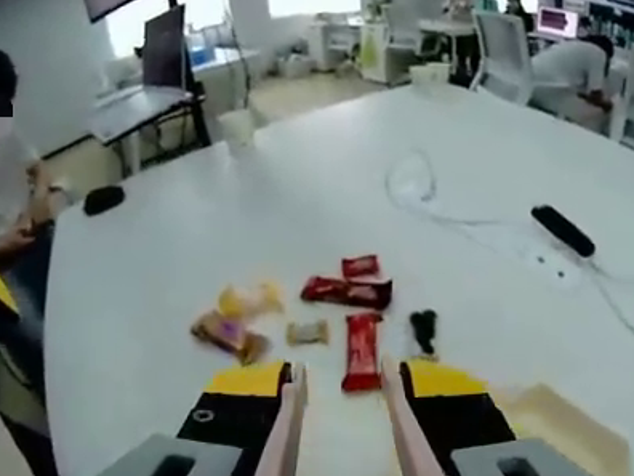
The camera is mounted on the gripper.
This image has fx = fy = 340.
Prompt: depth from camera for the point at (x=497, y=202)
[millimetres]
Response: 464

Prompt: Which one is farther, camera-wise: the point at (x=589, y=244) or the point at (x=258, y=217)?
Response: point at (x=258, y=217)

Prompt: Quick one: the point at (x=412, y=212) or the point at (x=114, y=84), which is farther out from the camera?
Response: point at (x=114, y=84)

